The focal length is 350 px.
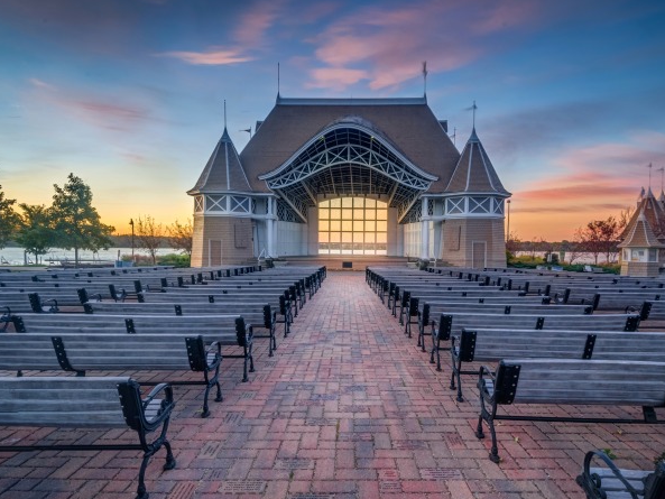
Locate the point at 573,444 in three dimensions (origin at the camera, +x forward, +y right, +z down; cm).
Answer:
(319, 230, 185)

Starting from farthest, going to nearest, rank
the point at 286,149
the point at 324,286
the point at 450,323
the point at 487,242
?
the point at 286,149 > the point at 487,242 > the point at 324,286 > the point at 450,323

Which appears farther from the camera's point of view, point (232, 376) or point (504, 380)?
point (232, 376)

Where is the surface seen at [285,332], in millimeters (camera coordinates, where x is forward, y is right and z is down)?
(7205, -960, 1714)

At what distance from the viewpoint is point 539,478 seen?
2.70 meters

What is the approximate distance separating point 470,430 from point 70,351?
13.9ft

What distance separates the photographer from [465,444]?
126 inches

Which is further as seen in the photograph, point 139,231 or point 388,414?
point 139,231

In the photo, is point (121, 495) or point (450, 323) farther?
point (450, 323)

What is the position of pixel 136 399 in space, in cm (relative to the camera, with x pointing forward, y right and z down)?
(247, -136, 104)

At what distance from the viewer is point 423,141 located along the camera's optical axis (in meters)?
32.2

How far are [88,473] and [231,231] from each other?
2284 cm

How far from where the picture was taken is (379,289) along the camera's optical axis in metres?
13.6

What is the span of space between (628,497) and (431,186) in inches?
981

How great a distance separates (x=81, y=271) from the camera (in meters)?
15.2

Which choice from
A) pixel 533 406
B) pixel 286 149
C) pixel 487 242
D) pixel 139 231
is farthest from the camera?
pixel 139 231

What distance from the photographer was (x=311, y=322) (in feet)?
28.2

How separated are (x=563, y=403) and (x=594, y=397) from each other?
257 millimetres

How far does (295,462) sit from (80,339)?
2555 millimetres

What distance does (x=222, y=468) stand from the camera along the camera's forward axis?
292 centimetres

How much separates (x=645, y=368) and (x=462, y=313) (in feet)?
8.02

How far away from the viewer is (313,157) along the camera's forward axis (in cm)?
2481

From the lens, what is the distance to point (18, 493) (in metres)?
2.71
